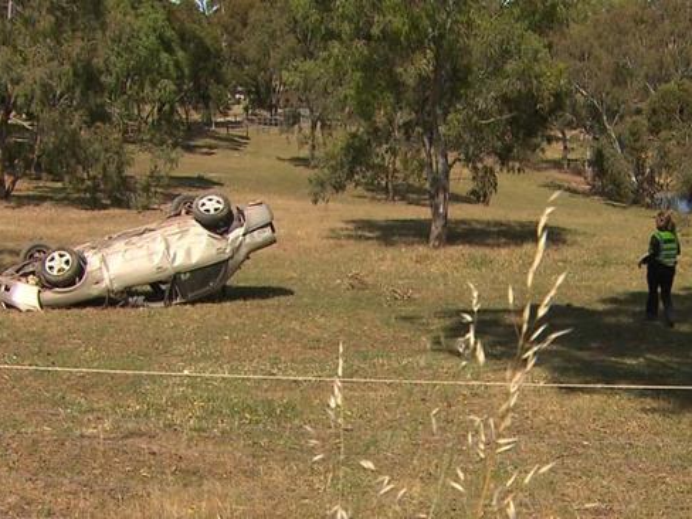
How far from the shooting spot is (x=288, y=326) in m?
14.5

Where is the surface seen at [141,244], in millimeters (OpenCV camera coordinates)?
(-3218, -234, 15408)

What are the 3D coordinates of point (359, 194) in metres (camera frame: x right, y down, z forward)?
(0.68, -3.27, 49.62)

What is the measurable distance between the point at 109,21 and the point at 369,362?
29.0 m

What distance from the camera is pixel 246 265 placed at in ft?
73.4

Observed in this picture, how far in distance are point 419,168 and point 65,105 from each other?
14252 millimetres

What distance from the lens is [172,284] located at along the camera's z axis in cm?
1580

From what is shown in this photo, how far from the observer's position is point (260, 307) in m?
16.4

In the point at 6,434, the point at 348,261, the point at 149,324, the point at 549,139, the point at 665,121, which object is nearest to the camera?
the point at 6,434

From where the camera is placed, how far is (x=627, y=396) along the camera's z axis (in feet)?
34.0

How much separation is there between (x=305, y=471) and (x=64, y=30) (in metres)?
32.5

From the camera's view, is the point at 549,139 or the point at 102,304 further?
the point at 549,139

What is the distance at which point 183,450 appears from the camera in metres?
7.74

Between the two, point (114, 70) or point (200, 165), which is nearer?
point (114, 70)

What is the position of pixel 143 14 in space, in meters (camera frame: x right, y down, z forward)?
(-12.93, -15.66, 62.79)

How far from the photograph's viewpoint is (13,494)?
6293 millimetres

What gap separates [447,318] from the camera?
1563 cm

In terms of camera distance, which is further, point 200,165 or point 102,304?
point 200,165

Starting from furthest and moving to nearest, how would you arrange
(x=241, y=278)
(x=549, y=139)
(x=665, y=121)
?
(x=665, y=121) → (x=549, y=139) → (x=241, y=278)

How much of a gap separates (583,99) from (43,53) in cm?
3529

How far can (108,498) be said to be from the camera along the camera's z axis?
6.33 metres

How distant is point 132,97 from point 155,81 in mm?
8651

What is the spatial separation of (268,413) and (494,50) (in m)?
18.5
